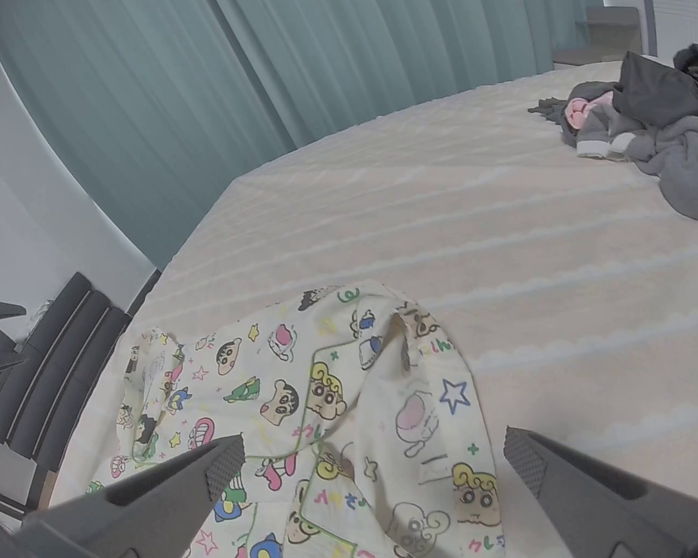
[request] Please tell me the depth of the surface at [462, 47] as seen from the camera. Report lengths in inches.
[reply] It's 38.7 in away.
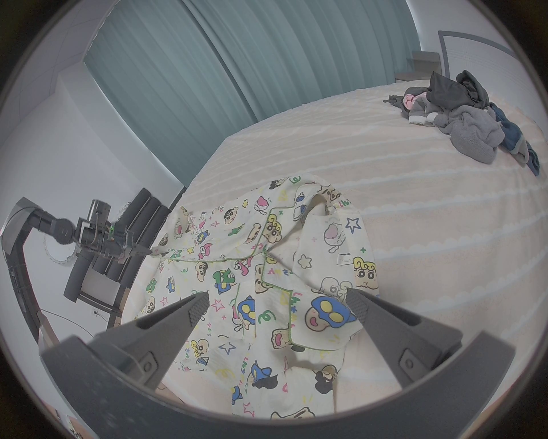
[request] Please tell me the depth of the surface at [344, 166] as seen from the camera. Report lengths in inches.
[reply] It's 12.4 in away.
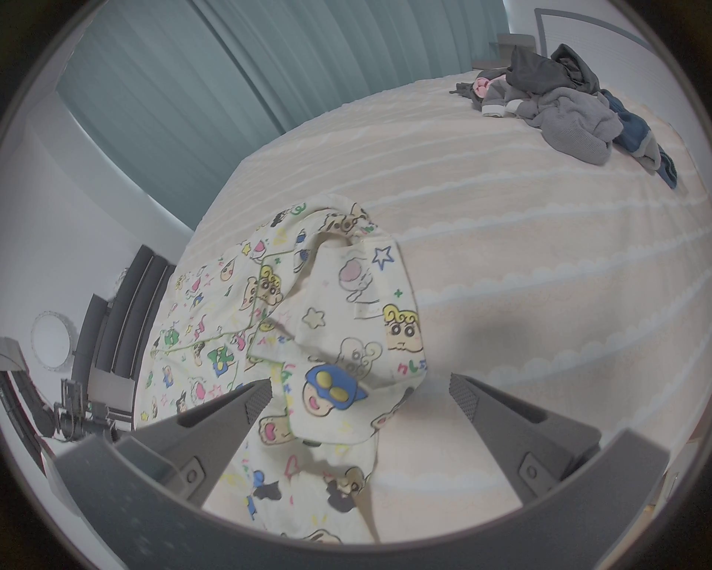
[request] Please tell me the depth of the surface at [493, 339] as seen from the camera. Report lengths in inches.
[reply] It's 5.2 in away.
